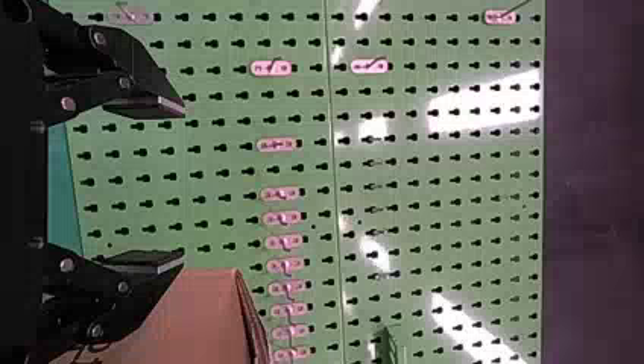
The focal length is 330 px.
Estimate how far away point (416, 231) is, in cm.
71.1
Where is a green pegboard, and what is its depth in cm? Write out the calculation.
Position in the image: (415, 166)
Edge pixels: (75, 182), (541, 182)
Apparent span = 541 - 75 = 466 px
Actual span ≈ 96.2 cm
Distance = focal length × actual span / apparent span = 330 × 96.2 / 466 = 68.1 cm
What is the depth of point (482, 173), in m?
0.72
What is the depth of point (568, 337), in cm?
83.6
